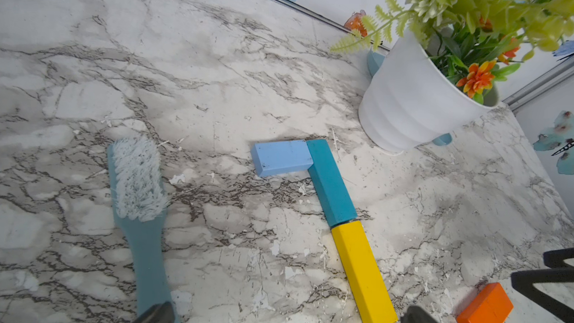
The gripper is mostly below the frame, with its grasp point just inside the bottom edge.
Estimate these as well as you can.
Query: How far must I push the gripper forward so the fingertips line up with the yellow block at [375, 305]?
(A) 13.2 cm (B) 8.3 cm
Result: B
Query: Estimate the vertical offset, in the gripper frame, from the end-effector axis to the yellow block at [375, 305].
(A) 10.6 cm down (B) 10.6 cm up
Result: A
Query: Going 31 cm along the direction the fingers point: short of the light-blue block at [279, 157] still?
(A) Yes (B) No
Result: B
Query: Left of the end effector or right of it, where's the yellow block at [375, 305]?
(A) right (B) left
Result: A
